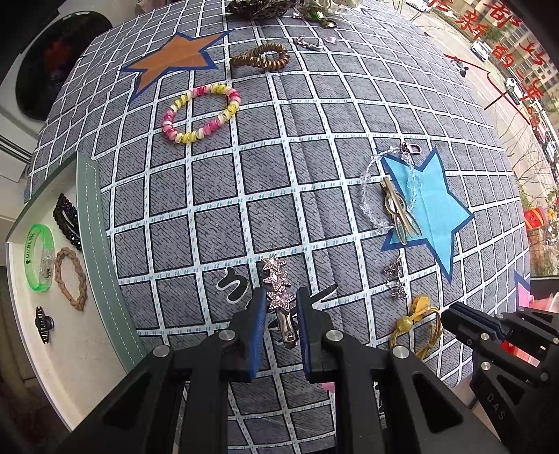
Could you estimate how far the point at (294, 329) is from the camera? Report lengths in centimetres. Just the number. 13.1
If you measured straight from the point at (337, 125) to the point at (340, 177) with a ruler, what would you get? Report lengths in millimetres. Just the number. 53
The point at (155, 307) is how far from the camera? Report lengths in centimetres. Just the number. 14.0
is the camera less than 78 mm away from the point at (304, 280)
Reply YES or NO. NO
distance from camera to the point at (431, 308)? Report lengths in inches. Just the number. 5.8
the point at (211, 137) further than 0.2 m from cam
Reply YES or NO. NO
